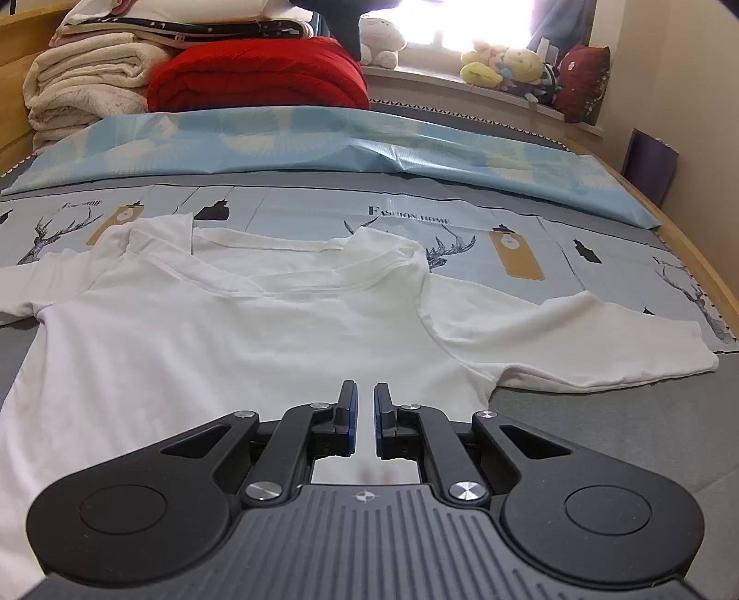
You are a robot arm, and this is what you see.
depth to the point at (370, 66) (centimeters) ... 107.7
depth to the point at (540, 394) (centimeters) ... 29.7
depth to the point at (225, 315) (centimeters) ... 32.6
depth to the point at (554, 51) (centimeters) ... 118.6
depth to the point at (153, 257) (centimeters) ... 37.8
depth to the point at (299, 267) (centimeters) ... 40.0
